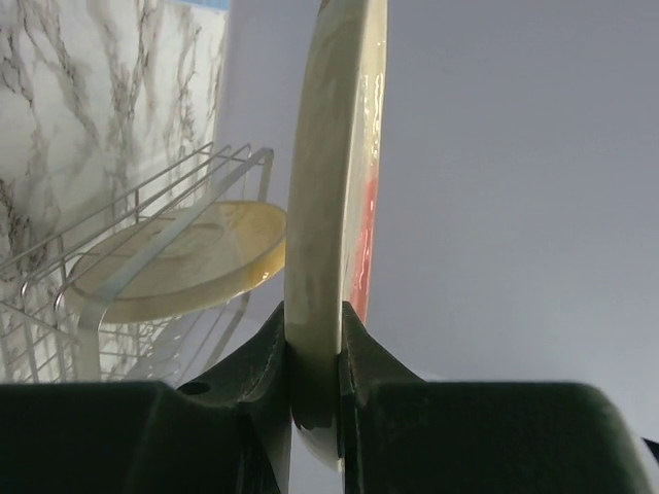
Who's farther from the camera here, the spot at pixel (70, 389) or the spot at pixel (27, 368)? Answer in a sentence. That would be the spot at pixel (27, 368).
Give me the range from the camera to the spot at pixel (252, 414). Answer in a sentence. I'd estimate 6.3 cm.
Judge whether the spot at pixel (110, 67) lies more than 30 cm away from the camera. Yes.
From this vantage point, how far off is the spot at pixel (314, 285)? Answer in a sentence. The depth is 9.8 cm.
